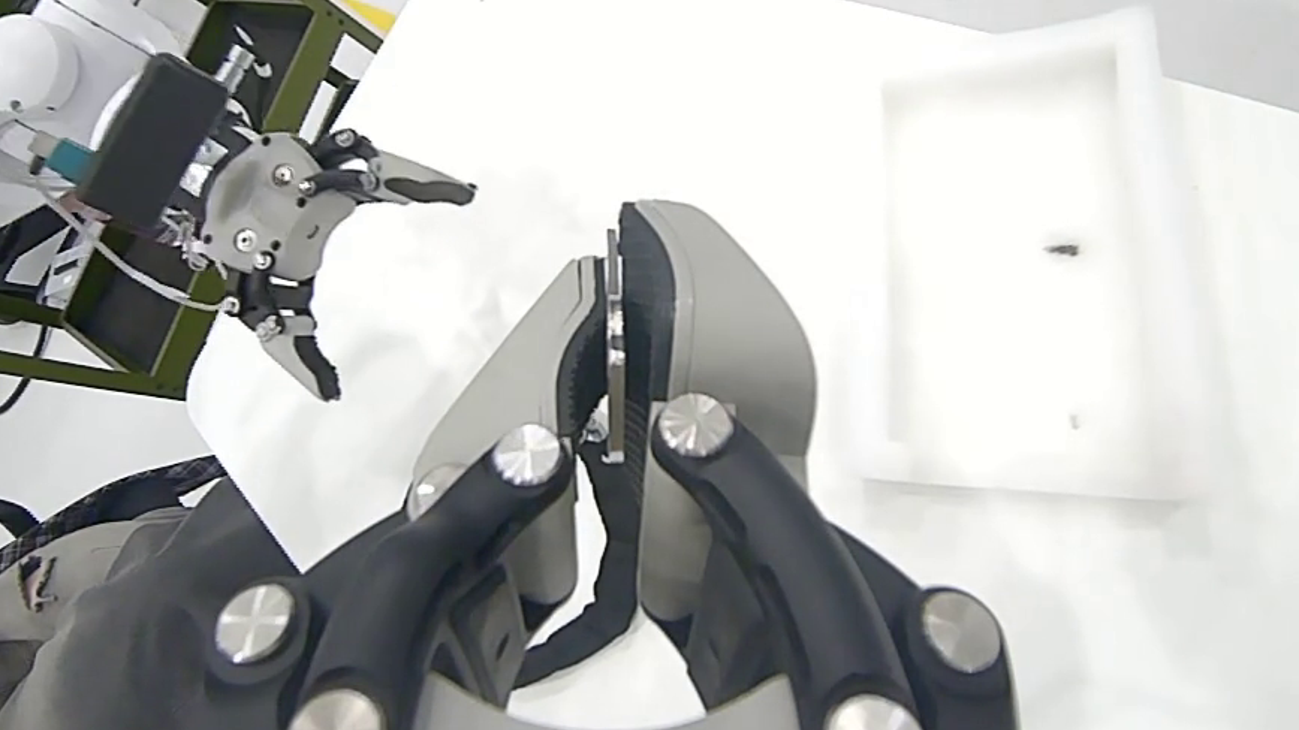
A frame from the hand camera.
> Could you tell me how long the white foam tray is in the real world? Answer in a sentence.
End to end, the white foam tray spans about 9.9 inches.
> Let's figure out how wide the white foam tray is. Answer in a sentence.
Side to side, the width of the white foam tray is about 6.2 inches.
